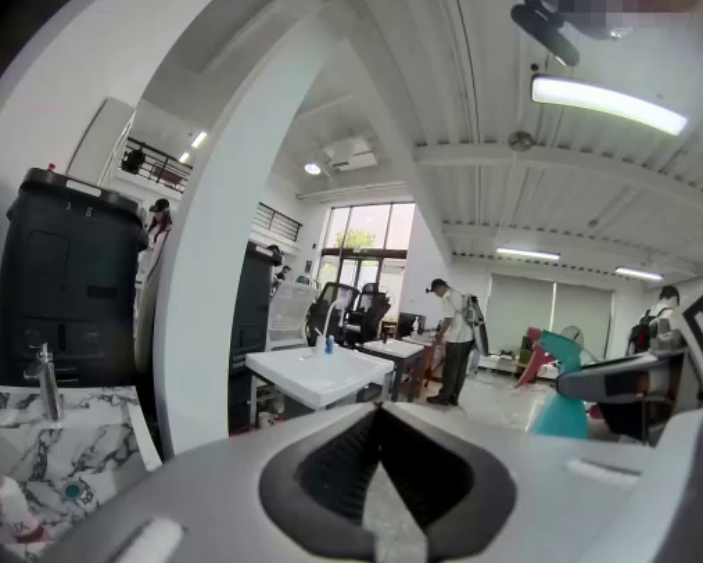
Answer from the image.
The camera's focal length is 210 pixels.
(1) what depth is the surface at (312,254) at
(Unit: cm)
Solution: 714.6 cm
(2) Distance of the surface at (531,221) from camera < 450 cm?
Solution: Yes
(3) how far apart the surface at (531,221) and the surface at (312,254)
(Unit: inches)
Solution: 243.1 in
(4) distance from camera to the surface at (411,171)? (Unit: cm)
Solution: 208.3 cm
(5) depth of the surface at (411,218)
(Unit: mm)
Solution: 5932 mm
